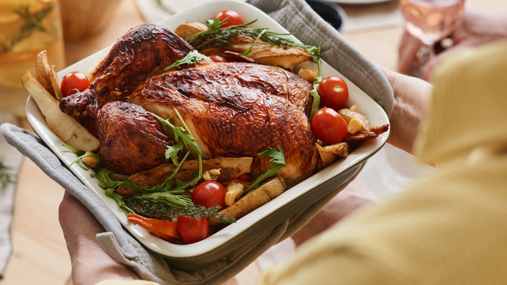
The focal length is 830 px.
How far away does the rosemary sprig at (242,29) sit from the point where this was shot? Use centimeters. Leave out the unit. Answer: 81.9
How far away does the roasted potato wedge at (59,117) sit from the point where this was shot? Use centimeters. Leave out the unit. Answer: 76.2
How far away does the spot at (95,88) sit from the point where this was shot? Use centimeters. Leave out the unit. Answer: 76.9
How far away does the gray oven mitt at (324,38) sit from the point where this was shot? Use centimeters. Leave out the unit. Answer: 82.2
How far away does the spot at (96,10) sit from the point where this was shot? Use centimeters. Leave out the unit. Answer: 110.6
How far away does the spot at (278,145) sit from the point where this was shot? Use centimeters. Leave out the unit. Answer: 73.0
